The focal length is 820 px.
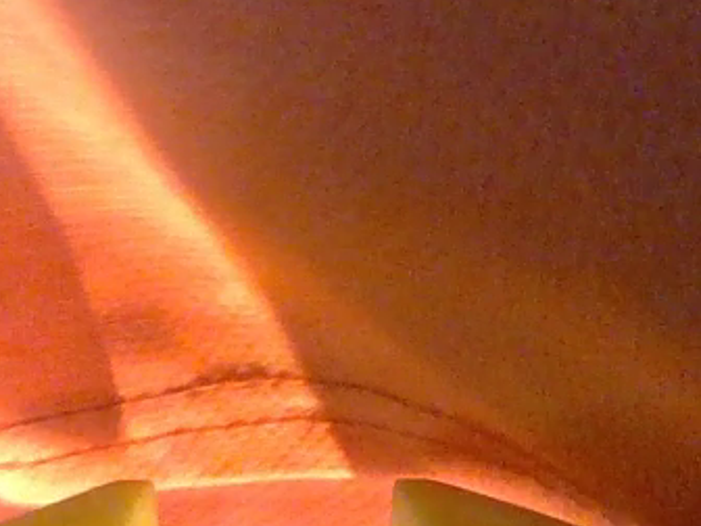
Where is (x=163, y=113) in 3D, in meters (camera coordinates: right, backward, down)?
(-0.022, -0.093, -0.017)

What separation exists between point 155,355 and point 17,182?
31mm

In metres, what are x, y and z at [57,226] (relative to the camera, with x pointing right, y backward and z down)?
(-0.040, -0.109, -0.005)

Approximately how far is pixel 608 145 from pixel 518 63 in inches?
0.44

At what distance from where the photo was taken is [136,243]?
4.09 inches

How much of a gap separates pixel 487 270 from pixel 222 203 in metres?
0.032

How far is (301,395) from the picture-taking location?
0.103 metres

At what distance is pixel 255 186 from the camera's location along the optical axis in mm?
94

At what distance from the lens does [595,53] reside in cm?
7.4

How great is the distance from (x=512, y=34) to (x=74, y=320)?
0.234 feet

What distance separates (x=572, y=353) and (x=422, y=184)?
2.4 centimetres

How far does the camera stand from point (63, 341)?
114mm

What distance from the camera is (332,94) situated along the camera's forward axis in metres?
0.085

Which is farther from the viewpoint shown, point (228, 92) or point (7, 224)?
point (7, 224)

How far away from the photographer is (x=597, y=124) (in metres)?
0.077

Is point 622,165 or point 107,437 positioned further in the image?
point 107,437

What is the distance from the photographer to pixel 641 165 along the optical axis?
0.077m

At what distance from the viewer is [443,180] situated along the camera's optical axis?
0.085 metres

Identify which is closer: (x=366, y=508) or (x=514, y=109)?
(x=514, y=109)

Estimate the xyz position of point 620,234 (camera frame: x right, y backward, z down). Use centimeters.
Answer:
(2.6, -8.1, -0.3)

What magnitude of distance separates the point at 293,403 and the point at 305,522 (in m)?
0.019
